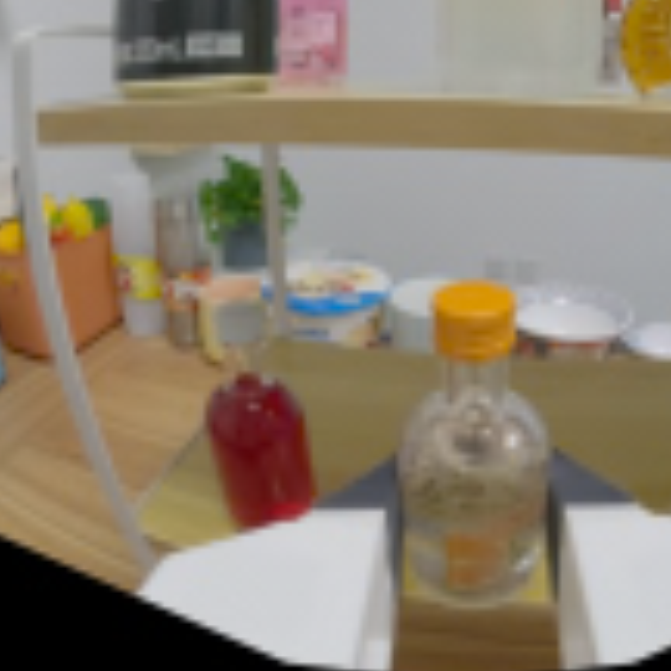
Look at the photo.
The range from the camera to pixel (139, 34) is 5.1 in.
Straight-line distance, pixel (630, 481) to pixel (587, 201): 71.8 in.
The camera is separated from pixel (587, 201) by 70.0 in.
